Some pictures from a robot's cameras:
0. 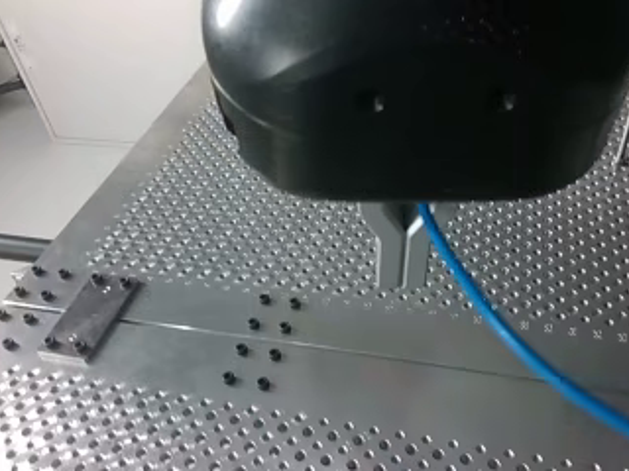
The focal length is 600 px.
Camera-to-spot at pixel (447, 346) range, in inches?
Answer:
The distance from the camera to the spot at pixel (447, 346) is 19.7 inches.
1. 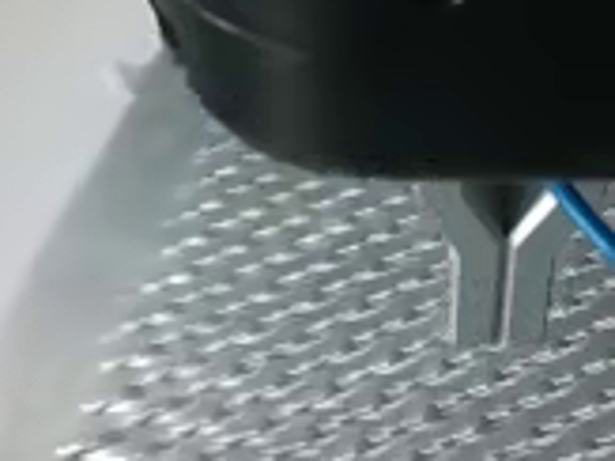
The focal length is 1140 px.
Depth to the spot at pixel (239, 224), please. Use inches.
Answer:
Seen from the camera, the spot at pixel (239, 224) lies at a depth of 19.6 inches.
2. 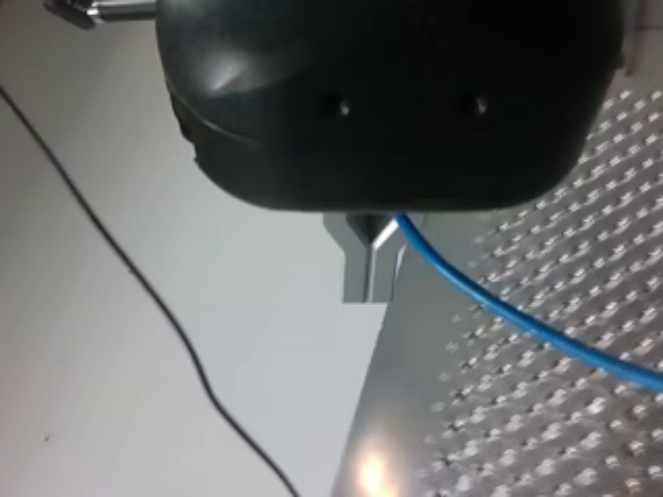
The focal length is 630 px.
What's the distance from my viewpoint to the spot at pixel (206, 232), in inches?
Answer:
From the lens, the spot at pixel (206, 232) is about 57.5 inches away.
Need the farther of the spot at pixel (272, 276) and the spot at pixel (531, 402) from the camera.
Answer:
Between the spot at pixel (272, 276) and the spot at pixel (531, 402), the one lying at greater depth is the spot at pixel (272, 276).
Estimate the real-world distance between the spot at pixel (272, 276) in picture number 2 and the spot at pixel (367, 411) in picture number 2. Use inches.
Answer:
distance from the spot at pixel (272, 276) in picture number 2 to the spot at pixel (367, 411) in picture number 2 is roughly 37.6 inches
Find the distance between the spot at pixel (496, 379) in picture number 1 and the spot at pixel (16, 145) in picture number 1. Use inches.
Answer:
The estimated distance from the spot at pixel (16, 145) in picture number 1 to the spot at pixel (496, 379) in picture number 1 is 10.6 inches.
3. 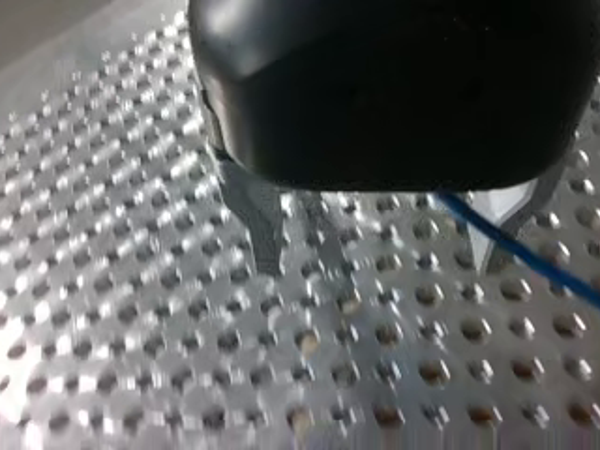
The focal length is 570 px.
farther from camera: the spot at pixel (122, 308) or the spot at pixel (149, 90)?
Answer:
Checking the spot at pixel (122, 308) against the spot at pixel (149, 90), the farther from the camera turns out to be the spot at pixel (149, 90).
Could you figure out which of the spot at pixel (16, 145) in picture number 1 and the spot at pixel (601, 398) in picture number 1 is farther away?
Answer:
In terms of distance to the camera, between the spot at pixel (16, 145) in picture number 1 and the spot at pixel (601, 398) in picture number 1 the larger belongs to the spot at pixel (16, 145) in picture number 1.
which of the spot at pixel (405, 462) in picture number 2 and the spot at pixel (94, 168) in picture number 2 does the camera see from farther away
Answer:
Between the spot at pixel (405, 462) in picture number 2 and the spot at pixel (94, 168) in picture number 2, the more distant from the lens is the spot at pixel (94, 168) in picture number 2.
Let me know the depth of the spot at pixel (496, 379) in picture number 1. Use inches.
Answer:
The estimated depth of the spot at pixel (496, 379) in picture number 1 from the camera is 16.8 inches.
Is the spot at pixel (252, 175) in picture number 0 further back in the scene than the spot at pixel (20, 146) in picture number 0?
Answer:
nope
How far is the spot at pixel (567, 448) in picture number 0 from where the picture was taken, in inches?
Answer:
Along the camera's viewing axis, the spot at pixel (567, 448) in picture number 0 is 16.6 inches out.
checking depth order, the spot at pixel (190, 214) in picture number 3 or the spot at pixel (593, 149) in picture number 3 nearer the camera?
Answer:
In the depth comparison of the spot at pixel (190, 214) in picture number 3 and the spot at pixel (593, 149) in picture number 3, the closer one is the spot at pixel (593, 149) in picture number 3.
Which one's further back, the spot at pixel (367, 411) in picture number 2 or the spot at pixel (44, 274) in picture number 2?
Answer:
As for the spot at pixel (367, 411) in picture number 2 and the spot at pixel (44, 274) in picture number 2, the farther away is the spot at pixel (44, 274) in picture number 2.
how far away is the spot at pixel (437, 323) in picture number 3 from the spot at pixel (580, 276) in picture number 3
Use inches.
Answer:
The spot at pixel (437, 323) in picture number 3 lies at a distance from the spot at pixel (580, 276) in picture number 3 of about 2.0 inches.
